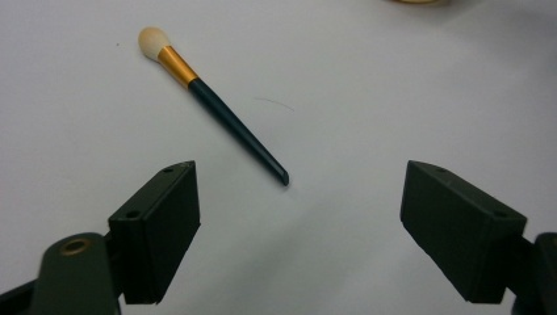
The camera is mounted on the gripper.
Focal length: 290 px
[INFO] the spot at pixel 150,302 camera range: 7.0 centimeters
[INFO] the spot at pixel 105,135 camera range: 19.0 centimeters
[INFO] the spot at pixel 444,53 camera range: 25.7 centimeters
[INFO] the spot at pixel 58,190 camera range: 16.6 centimeters
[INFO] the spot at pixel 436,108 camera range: 21.7 centimeters
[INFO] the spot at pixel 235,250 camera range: 15.2 centimeters
